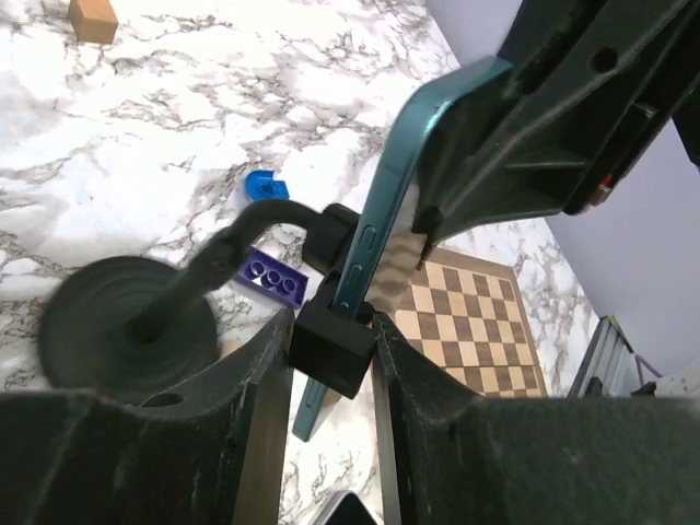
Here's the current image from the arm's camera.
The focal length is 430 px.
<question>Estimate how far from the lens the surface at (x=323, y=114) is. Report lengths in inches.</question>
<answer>approximately 19.9 inches</answer>
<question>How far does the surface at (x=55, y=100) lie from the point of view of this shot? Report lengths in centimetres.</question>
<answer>approximately 31.0 centimetres</answer>
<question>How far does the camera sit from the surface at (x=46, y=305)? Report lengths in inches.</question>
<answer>approximately 10.2 inches</answer>
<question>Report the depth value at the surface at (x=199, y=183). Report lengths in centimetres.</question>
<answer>approximately 36.4 centimetres</answer>
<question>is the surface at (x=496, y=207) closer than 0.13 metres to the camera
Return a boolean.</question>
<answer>false</answer>
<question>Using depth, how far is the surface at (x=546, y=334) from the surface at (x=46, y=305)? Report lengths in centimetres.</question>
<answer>approximately 65.5 centimetres</answer>
